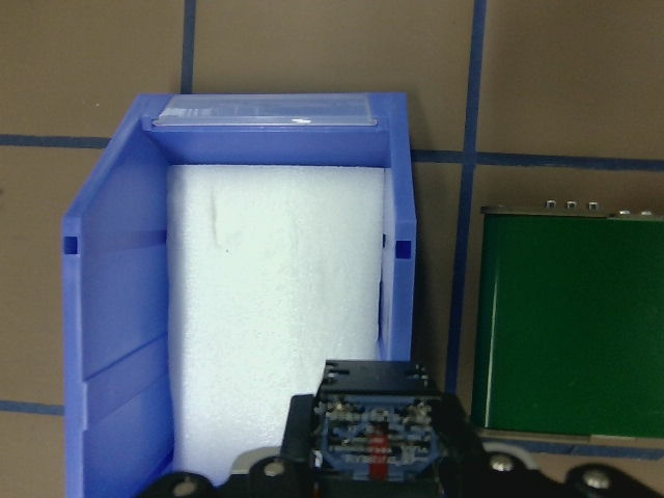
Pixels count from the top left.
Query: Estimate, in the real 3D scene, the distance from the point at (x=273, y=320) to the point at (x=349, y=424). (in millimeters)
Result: 243mm.
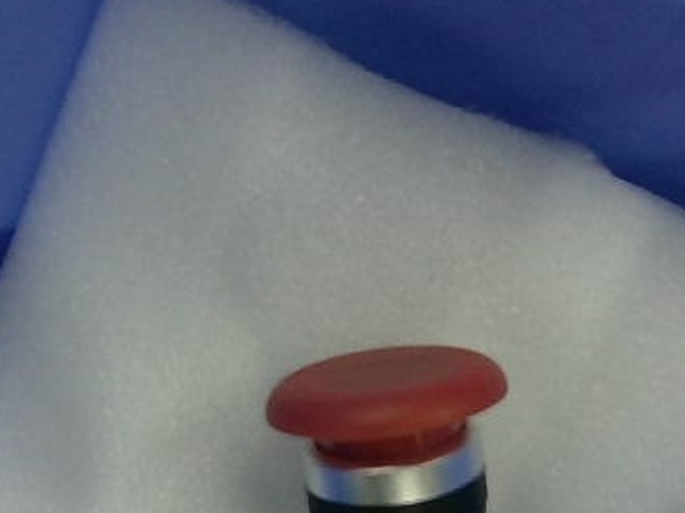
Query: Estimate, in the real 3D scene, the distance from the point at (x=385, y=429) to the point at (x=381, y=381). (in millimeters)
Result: 11mm.
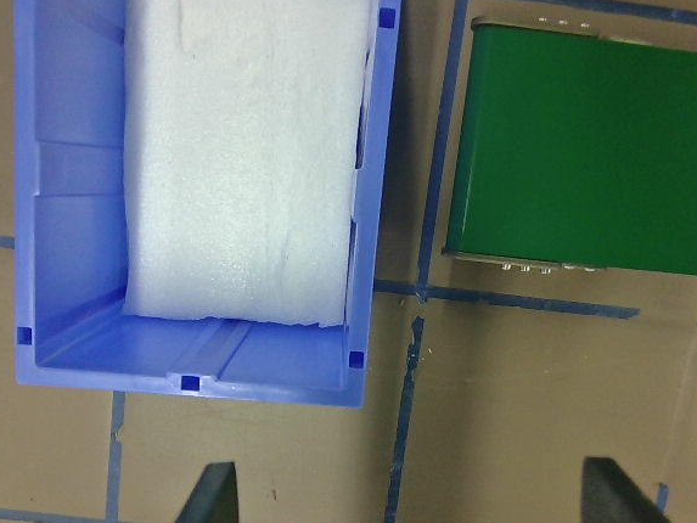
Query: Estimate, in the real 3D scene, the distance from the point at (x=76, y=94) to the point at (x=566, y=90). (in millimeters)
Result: 309mm.
